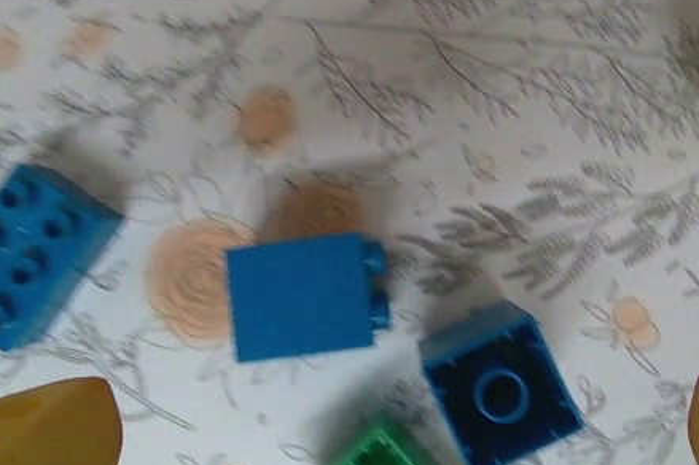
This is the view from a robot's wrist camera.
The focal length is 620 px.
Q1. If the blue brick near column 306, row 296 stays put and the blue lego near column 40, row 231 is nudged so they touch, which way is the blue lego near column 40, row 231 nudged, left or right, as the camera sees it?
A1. right

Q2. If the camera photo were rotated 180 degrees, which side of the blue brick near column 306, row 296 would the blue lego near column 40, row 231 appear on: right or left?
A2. right

